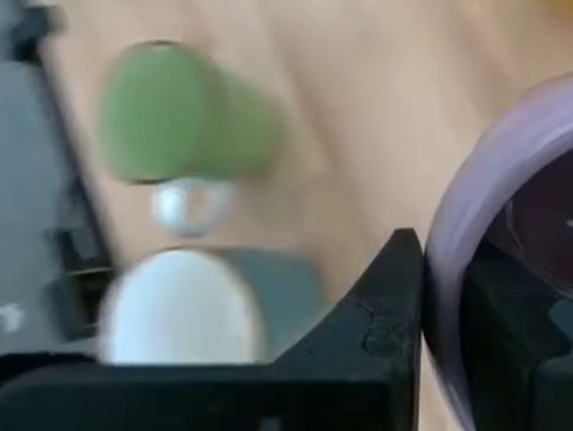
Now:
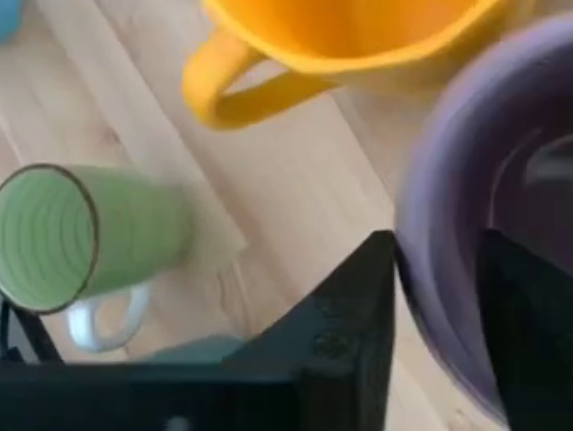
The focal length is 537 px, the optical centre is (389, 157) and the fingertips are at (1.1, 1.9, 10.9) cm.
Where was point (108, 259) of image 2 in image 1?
[212, 146]
